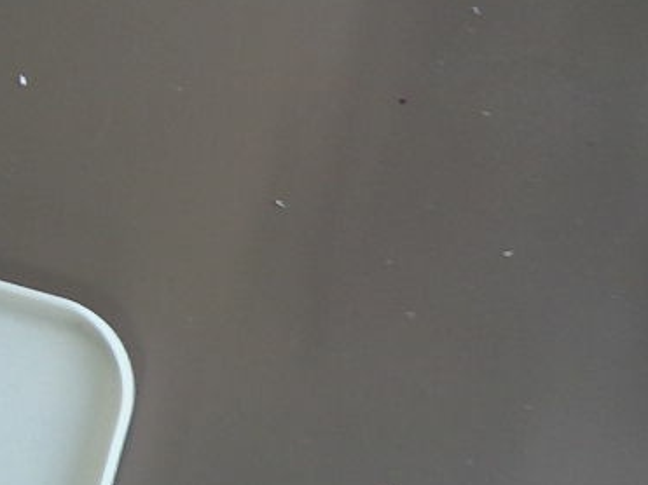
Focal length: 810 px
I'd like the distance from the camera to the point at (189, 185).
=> Approx. 30.9 cm.
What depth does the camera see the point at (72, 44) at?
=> Approx. 32.4 cm.
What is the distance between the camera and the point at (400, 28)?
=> Approx. 30.6 cm.
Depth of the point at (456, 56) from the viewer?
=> Approx. 30.1 cm.
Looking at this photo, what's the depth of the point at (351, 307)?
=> Approx. 29.4 cm.
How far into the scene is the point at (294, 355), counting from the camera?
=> Approx. 29.5 cm.
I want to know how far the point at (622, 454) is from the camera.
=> Approx. 27.5 cm.
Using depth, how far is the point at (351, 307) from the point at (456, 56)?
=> Approx. 10.1 cm.
